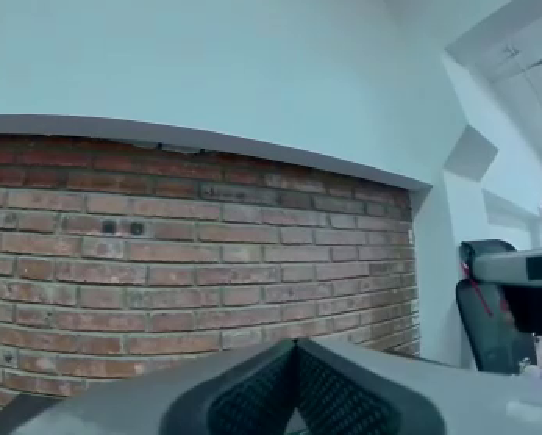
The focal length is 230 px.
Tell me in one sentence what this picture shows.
It shows a gripper's view of an indoor space with exposed brick below a white painted wall.
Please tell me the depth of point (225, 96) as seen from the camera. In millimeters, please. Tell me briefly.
Looks like 562 mm.
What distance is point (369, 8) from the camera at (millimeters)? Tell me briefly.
Roughly 1021 mm.
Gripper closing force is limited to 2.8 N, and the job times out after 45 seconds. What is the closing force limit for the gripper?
2.8 N
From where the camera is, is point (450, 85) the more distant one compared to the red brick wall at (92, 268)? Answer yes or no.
yes
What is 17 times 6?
It's 102.
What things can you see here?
I can see a brick wall, white painted walls, a pale surface, dark gripper fingers and a dark chair-like object on the right.
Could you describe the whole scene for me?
The camera looks across a pale surface toward a reddish brick wall set beneath a plain white wall. Two dark textured gripper fingers poke up at the bottom edge. On the right there is a dark object that looks like a chair back, with a grey and black object in front of it.
